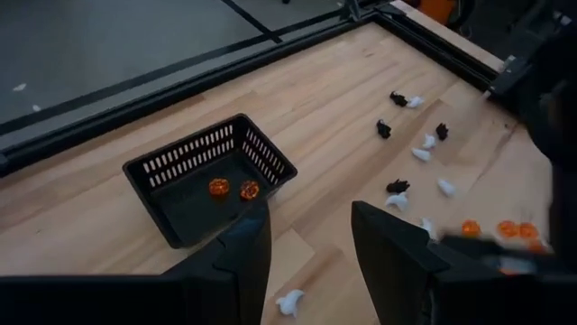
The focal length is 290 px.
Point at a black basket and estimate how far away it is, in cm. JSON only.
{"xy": [229, 152], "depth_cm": 39.6}
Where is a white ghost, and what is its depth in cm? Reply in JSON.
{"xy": [287, 301], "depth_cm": 29.8}
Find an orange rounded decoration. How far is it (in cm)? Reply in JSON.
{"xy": [508, 228], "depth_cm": 41.4}
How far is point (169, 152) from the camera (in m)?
0.329
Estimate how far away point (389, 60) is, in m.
0.629
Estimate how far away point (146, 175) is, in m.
0.327
